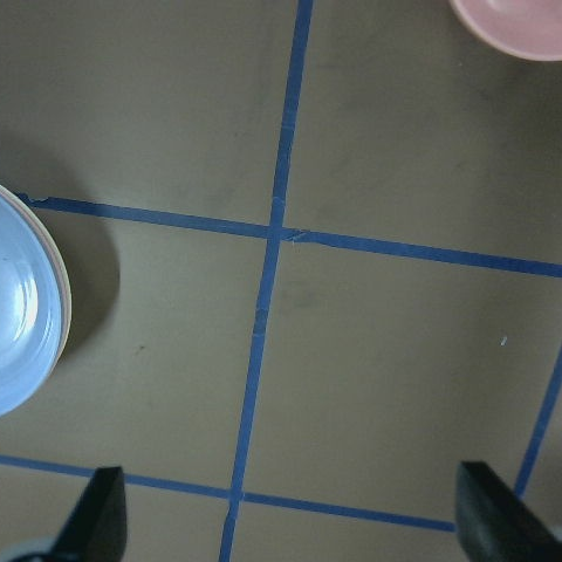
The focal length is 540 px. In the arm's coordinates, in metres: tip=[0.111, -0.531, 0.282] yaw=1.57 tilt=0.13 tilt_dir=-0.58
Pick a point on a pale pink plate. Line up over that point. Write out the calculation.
Pale pink plate: pixel (534, 29)
Where the gripper would land: (288, 286)
Gap right in the picture ≈ 0.158 m
Gap up in the picture ≈ 0.174 m
Picture right, in the arm's axes = (cos(yaw), sin(yaw)) = (cos(1.57), sin(1.57)) = (0.001, 1.000)
Picture up, in the arm's axes = (-sin(yaw), cos(yaw)) = (-1.000, 0.001)
Move = gap right × picture right + gap up × picture up = 0.158 × (0.001, 1.000) + 0.174 × (-1.000, 0.001) = (-0.174, 0.158) m
Goal = tip + move = (0.111, -0.531) + (-0.174, 0.158) = (-0.063, -0.373) m
Distance to move = √((-0.174)² + 0.158²) = 0.235 m
Already lined up (within 0.02 m)? 0.235 ≥ 0.02, so no
